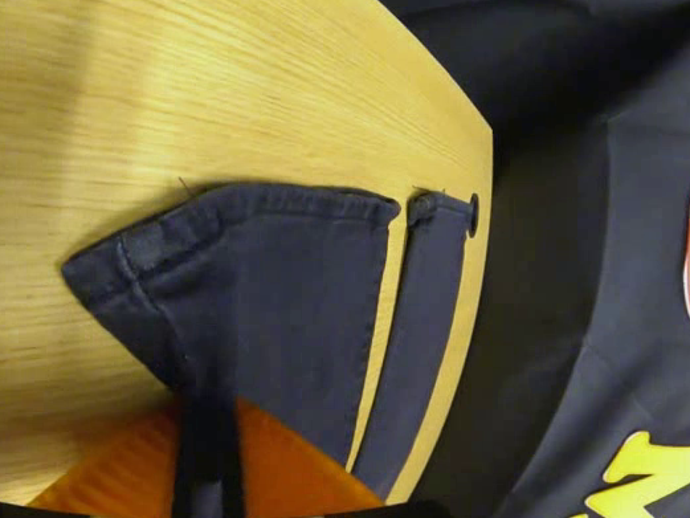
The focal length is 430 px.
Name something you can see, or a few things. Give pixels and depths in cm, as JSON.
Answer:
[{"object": "cuff", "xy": [244, 282], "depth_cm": 15.3}]

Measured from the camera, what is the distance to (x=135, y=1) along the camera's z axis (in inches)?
3.84

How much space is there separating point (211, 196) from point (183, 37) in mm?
64

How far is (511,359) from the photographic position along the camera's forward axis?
65.1 centimetres

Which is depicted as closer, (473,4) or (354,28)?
(354,28)

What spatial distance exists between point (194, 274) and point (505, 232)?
0.580 m

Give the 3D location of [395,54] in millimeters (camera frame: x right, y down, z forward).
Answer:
(45, -160, 270)

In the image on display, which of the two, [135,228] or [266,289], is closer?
[135,228]

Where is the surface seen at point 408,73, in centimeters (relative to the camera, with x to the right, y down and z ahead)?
(5.7, -15.4, 29.2)

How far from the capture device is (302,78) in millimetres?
178

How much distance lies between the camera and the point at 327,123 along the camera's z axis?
200mm

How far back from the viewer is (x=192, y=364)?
0.137 m

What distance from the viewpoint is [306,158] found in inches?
7.40

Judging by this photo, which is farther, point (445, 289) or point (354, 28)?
point (445, 289)

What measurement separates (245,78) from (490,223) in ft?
1.821

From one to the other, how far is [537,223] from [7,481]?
660 mm

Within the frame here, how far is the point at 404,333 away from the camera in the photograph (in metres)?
0.323

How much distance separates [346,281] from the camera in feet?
0.731
